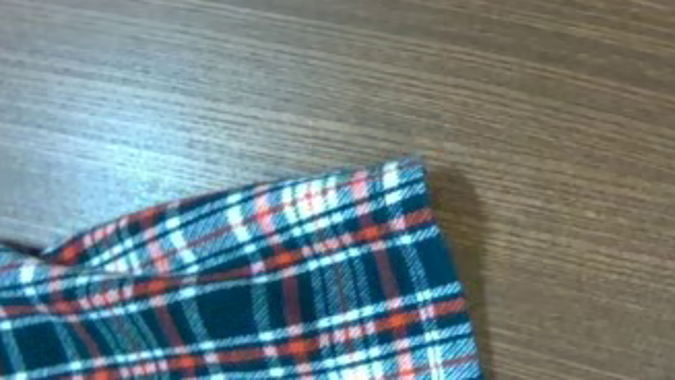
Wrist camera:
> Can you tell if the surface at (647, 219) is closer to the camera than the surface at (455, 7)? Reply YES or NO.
YES
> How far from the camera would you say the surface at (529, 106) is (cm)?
approximately 25.1 centimeters
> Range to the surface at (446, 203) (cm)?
approximately 25.5 centimeters
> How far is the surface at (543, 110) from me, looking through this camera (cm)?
approximately 24.9 centimeters
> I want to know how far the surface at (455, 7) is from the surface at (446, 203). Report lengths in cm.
approximately 8.0 centimeters
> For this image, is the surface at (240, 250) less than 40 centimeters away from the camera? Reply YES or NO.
YES
